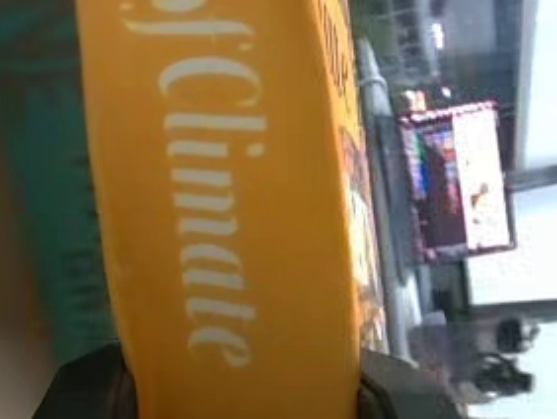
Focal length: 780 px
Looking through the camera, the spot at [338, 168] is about 7.9 centimeters away.
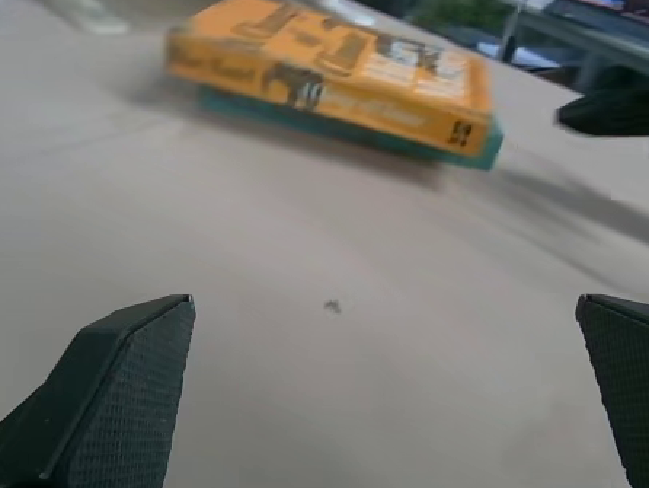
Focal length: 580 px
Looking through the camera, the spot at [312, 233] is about 33.4 centimeters away.
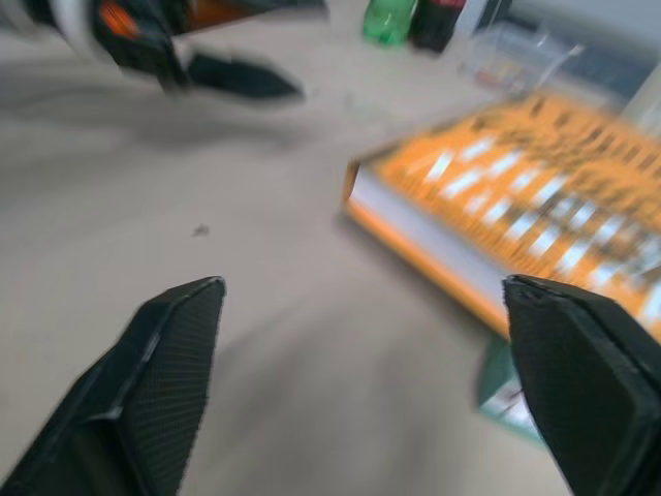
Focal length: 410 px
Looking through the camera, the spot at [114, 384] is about 6.0 centimeters away.
